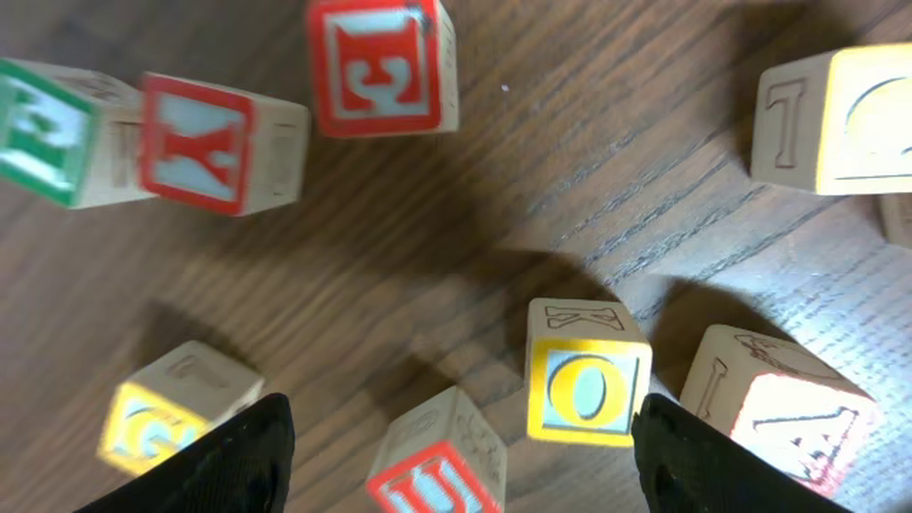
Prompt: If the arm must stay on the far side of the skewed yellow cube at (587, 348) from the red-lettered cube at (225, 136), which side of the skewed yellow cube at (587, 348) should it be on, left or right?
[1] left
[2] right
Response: [2]

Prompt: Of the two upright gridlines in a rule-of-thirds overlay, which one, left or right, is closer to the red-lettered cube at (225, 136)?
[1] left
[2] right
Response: [1]

